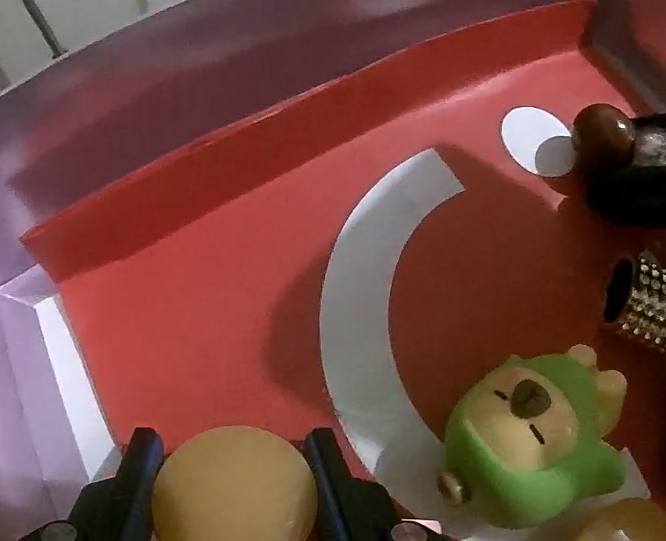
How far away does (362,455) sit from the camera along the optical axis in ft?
0.404

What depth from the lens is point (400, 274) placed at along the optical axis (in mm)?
146

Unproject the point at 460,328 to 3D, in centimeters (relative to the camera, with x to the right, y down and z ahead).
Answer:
(3.8, 1.6, 14.0)

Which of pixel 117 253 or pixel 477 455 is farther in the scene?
pixel 117 253

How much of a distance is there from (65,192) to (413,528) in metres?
0.131

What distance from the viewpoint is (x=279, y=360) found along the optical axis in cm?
13.4

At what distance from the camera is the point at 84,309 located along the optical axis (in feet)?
0.455

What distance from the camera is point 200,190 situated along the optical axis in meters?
0.145

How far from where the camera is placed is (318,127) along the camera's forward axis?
15.3 cm

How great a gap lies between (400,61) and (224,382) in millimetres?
118

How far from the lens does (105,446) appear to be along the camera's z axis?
122 millimetres

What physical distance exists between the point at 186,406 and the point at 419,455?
67mm

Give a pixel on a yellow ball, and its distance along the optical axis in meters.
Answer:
(235, 503), 0.097 meters

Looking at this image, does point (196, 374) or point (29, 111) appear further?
point (196, 374)

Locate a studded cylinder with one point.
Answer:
(657, 306)

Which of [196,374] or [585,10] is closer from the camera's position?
[196,374]

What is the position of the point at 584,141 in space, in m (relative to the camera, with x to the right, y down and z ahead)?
(0.091, -0.047, 0.152)

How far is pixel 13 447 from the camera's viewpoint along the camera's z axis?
0.116 m

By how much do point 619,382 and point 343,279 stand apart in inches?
3.34

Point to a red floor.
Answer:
(220, 259)
